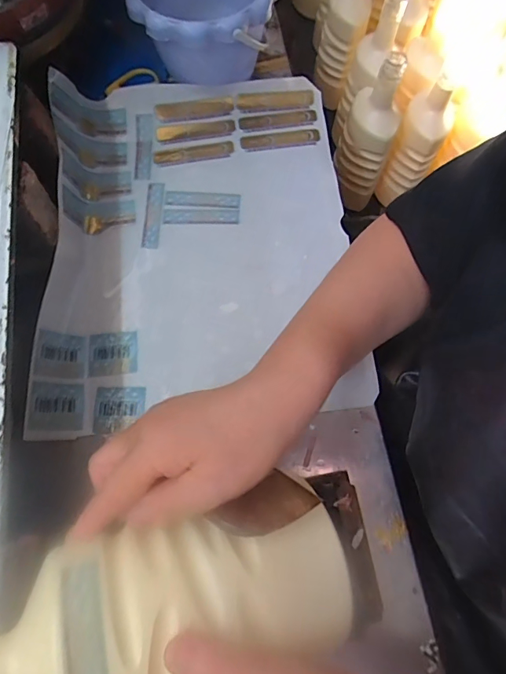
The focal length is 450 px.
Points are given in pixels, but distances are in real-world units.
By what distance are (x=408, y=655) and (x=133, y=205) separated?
50.6 centimetres

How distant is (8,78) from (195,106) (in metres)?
0.208

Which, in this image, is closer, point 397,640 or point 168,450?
point 168,450

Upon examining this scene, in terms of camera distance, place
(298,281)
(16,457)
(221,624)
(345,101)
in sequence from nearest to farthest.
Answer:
(221,624)
(16,457)
(298,281)
(345,101)

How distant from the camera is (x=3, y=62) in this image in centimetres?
37.9

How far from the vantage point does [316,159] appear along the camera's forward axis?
1.672 ft

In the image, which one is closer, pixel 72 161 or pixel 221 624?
pixel 221 624

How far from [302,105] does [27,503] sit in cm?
50.8

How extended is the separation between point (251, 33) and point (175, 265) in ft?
0.799

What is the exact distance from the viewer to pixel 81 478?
0.404 metres

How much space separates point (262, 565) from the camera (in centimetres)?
26.2

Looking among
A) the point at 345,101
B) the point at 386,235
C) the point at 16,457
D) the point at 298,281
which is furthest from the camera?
the point at 345,101

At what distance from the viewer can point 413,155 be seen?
2.111 ft

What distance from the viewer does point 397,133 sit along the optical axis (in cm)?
62.8

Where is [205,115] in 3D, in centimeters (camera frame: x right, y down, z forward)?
(-5.7, -26.6, 52.4)

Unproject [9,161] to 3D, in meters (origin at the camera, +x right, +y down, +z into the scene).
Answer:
(-0.195, -0.141, 0.354)

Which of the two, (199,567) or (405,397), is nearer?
(199,567)

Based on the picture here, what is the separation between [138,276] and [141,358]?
0.090m

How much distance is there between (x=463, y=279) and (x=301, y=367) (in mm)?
127

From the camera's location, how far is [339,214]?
0.484 metres

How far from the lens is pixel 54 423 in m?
0.418

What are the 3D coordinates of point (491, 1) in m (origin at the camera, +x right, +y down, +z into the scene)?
(0.393, -0.554, 0.712)

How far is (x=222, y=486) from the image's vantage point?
249mm
